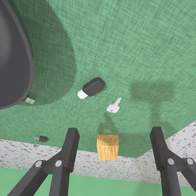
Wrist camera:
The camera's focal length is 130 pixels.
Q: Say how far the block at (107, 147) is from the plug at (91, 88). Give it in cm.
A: 16.8
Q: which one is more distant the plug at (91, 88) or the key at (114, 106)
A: key
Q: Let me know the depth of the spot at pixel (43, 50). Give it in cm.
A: 16.5
